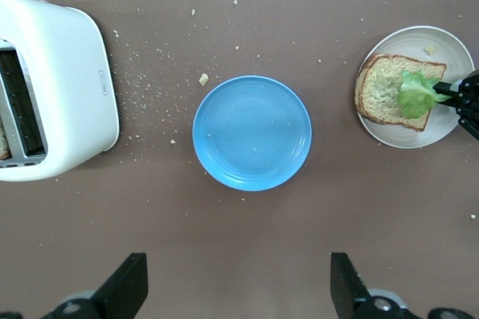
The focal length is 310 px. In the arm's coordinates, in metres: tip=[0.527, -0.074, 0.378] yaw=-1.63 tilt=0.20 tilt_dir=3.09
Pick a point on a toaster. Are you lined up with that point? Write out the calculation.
Toaster: pixel (59, 118)
Spot straight below the gripper: (253, 115)
Offset right in the image ≈ -0.231 m
Offset up in the image ≈ 0.032 m
Image right, in the arm's axes = (cos(yaw), sin(yaw)) = (cos(-1.63), sin(-1.63)) = (-0.059, -0.998)
Image up, in the arm's axes = (-sin(yaw), cos(yaw)) = (0.998, -0.059)
Move = offset right × image right + offset up × image up = -0.231 × (-0.059, -0.998) + 0.032 × (0.998, -0.059) = (0.046, 0.229) m
Target = tip + move = (0.527, -0.074) + (0.046, 0.229) = (0.573, 0.155) m
Length of the move = √(0.046² + 0.229²) = 0.234 m
Lined up (within 0.02 m)? 0.234 ≥ 0.02, so no
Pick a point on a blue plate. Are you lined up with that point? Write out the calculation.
Blue plate: pixel (252, 133)
Spot straight below the gripper: (253, 115)
Offset right in the image ≈ -0.002 m
Offset up in the image ≈ -0.031 m
Image right, in the arm's axes = (cos(yaw), sin(yaw)) = (cos(-1.63), sin(-1.63)) = (-0.059, -0.998)
Image up, in the arm's axes = (-sin(yaw), cos(yaw)) = (0.998, -0.059)
Move = offset right × image right + offset up × image up = -0.002 × (-0.059, -0.998) + (-0.031) × (0.998, -0.059) = (-0.031, 0.004) m
Target = tip + move = (0.527, -0.074) + (-0.031, 0.004) = (0.496, -0.070) m
Length of the move = √((-0.031)² + 0.004²) = 0.031 m
Lined up (within 0.02 m)? 0.031 ≥ 0.02, so no
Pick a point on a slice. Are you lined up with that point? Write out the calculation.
Slice: pixel (379, 78)
Spot straight below the gripper: (253, 115)
Offset right in the image ≈ 0.197 m
Offset up in the image ≈ 0.062 m
Image right, in the arm's axes = (cos(yaw), sin(yaw)) = (cos(-1.63), sin(-1.63)) = (-0.059, -0.998)
Image up, in the arm's axes = (-sin(yaw), cos(yaw)) = (0.998, -0.059)
Move = offset right × image right + offset up × image up = 0.197 × (-0.059, -0.998) + 0.062 × (0.998, -0.059) = (0.050, -0.200) m
Target = tip + move = (0.527, -0.074) + (0.050, -0.200) = (0.577, -0.274) m
Length of the move = √(0.050² + (-0.200)²) = 0.206 m
Lined up (within 0.02 m)? 0.206 ≥ 0.02, so no
